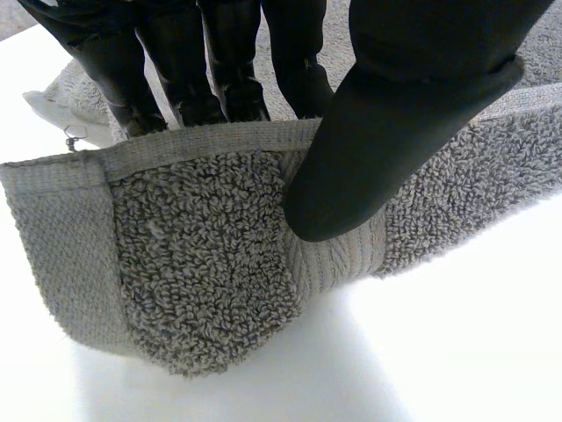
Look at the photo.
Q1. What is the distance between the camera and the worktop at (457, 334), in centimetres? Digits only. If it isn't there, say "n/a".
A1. 23.9

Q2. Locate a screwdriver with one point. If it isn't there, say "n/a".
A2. n/a

